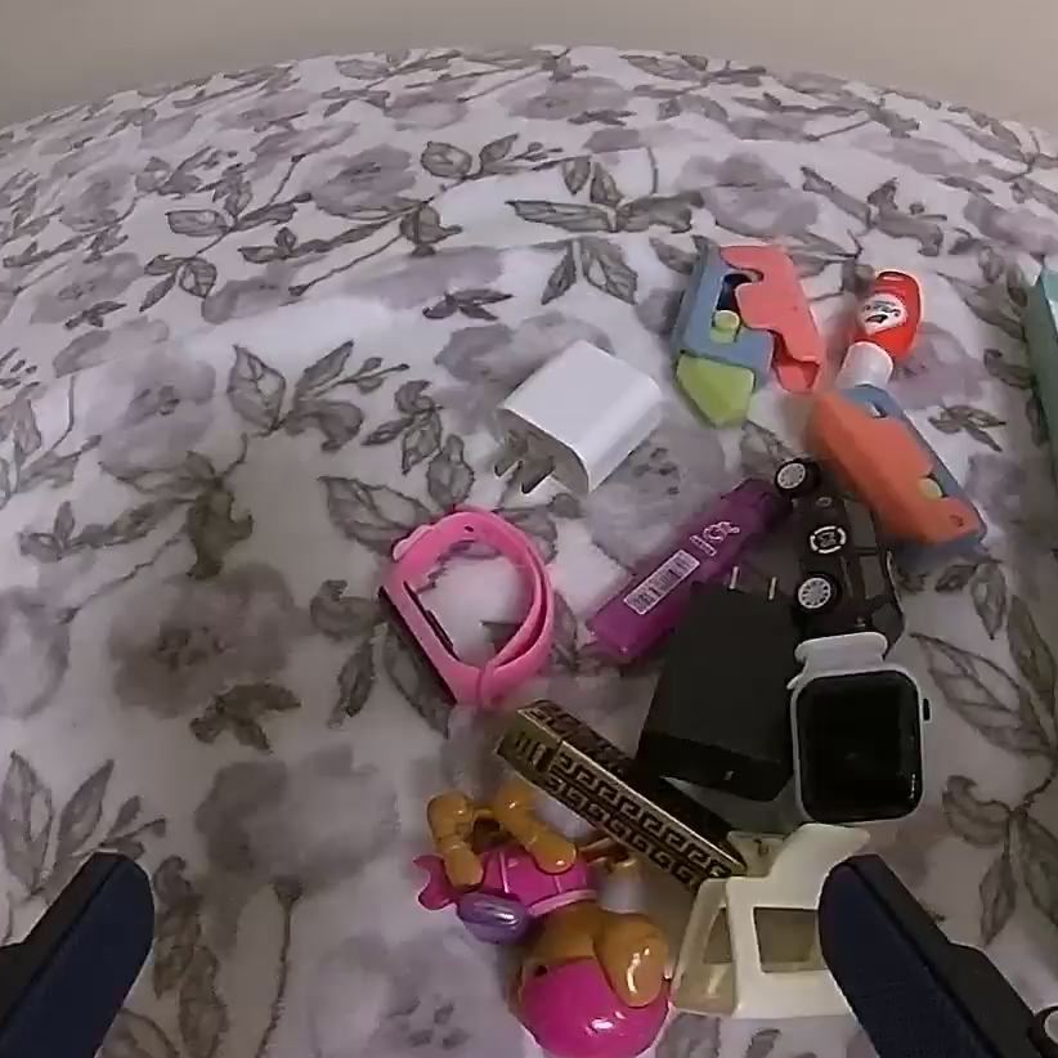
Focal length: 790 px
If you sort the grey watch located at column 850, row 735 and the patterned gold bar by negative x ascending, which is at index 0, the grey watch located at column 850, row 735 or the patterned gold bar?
the grey watch
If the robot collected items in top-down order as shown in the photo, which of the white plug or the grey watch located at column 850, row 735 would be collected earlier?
the white plug
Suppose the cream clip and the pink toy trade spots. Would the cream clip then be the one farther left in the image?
yes
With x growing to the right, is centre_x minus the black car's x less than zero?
yes
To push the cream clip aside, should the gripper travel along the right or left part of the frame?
right
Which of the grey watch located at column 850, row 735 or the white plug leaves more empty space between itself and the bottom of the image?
the white plug
